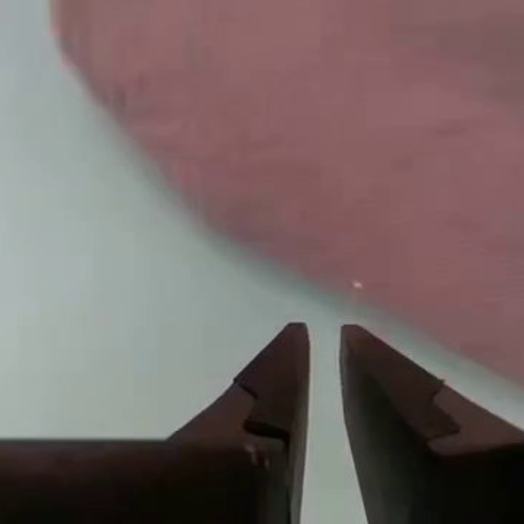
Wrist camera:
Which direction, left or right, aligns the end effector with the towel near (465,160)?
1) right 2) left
1
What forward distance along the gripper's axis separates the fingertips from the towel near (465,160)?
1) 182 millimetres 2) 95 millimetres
2
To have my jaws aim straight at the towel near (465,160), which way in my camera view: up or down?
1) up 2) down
1
